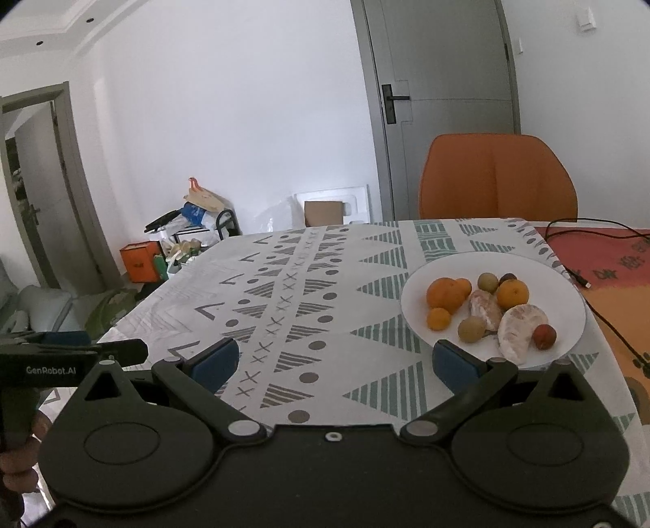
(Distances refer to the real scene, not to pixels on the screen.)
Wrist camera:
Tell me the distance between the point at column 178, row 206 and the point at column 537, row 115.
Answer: About 241.2 cm.
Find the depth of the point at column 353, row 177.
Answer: 175.2 cm or so.
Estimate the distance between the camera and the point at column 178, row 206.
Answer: About 206.9 cm from the camera.
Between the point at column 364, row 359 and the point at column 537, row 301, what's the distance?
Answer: Roughly 21.0 cm in a straight line.
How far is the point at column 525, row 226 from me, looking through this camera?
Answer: Looks like 47.8 cm.
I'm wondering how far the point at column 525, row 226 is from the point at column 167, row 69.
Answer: 230.9 cm or so.
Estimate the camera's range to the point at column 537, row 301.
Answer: 29.1 cm or so.
